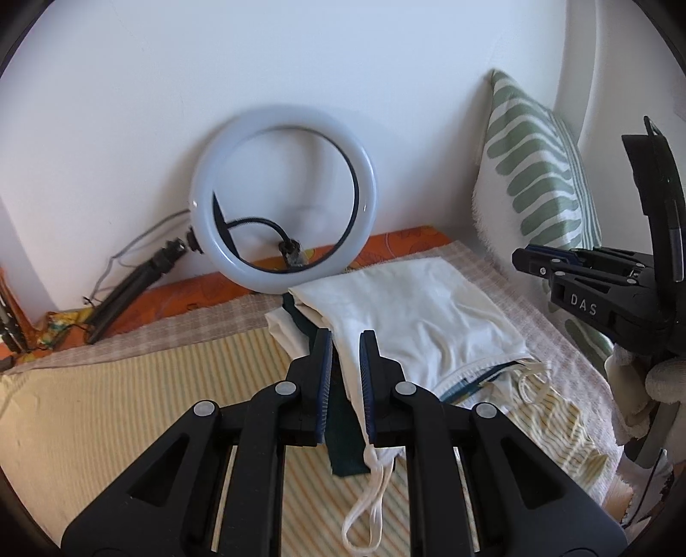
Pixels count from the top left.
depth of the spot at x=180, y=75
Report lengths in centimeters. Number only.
19.3
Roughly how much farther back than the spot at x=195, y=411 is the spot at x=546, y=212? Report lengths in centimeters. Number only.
34.3
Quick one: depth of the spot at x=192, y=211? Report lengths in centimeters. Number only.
27.1
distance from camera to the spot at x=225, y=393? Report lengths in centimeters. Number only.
23.6
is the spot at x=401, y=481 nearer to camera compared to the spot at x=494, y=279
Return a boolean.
True
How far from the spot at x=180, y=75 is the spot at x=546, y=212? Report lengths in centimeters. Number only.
63.1
